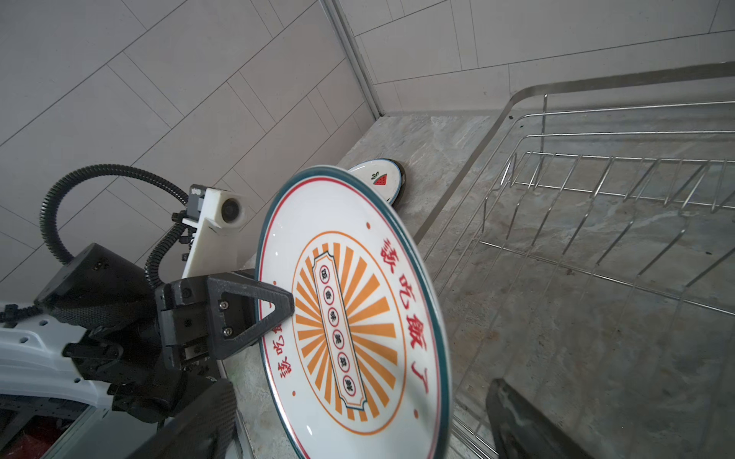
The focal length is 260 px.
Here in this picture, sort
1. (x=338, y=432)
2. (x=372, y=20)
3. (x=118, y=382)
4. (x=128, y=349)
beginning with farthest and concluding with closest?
(x=372, y=20), (x=118, y=382), (x=128, y=349), (x=338, y=432)

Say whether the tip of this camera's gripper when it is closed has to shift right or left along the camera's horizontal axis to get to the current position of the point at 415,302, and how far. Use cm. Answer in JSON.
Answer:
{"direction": "right", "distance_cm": 2.5}

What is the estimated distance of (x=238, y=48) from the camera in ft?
1.920

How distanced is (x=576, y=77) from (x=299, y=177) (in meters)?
0.541

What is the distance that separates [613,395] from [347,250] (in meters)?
0.281

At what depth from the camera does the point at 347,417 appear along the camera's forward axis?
153 mm

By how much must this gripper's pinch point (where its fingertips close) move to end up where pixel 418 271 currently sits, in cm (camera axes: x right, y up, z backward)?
(2.5, 4.2, -0.1)

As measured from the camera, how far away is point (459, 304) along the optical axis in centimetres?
34.4

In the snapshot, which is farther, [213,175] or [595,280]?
[213,175]

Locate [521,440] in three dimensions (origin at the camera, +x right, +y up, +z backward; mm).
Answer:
(47, -51, -72)

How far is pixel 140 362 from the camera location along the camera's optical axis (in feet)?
0.933

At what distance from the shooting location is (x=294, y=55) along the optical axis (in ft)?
2.148

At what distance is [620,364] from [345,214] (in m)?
0.298

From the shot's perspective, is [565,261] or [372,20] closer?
[565,261]

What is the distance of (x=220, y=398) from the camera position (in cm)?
8.4

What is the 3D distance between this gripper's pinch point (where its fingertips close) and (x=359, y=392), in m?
0.056

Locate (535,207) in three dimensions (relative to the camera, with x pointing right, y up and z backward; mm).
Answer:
(262, 53, -370)

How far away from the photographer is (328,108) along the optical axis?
0.747 metres

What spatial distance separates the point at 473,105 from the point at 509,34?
150 millimetres

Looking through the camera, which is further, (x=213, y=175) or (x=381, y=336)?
(x=213, y=175)

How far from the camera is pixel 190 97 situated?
0.565 m

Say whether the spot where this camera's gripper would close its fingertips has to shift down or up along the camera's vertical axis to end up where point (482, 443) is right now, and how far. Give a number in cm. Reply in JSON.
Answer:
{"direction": "down", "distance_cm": 13.1}

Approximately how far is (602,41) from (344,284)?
53.6 cm

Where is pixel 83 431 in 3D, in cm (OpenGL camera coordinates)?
(-63.4, -40.3, -59.9)

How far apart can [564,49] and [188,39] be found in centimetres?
70.1

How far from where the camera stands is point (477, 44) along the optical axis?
0.500 metres

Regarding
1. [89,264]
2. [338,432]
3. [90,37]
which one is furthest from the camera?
[90,37]
